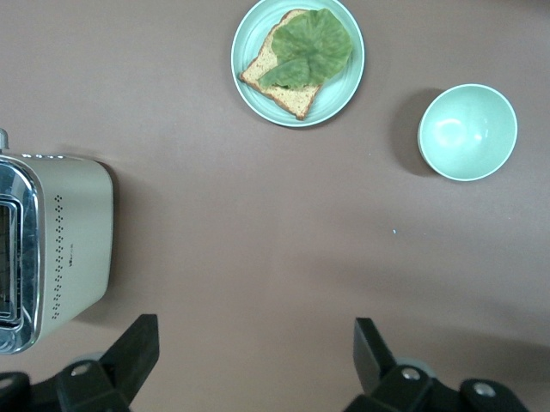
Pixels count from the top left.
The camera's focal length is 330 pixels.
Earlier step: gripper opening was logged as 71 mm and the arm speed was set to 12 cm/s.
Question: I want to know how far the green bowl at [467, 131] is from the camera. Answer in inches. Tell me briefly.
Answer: From the viewpoint of this photo, the green bowl at [467, 131] is 19.8 inches away.

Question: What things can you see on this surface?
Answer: Toaster, plate, bread, green leaf, bowl

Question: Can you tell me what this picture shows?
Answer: A robot gripper is over a grey-brown surface with a toaster, an empty mint-green bowl, and a plate holding a slice of bread topped with a green leaf.

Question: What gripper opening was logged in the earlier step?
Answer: 71 mm

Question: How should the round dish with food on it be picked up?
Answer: Grip it by the rim and keep it level so the bread and leaf don't slide off.

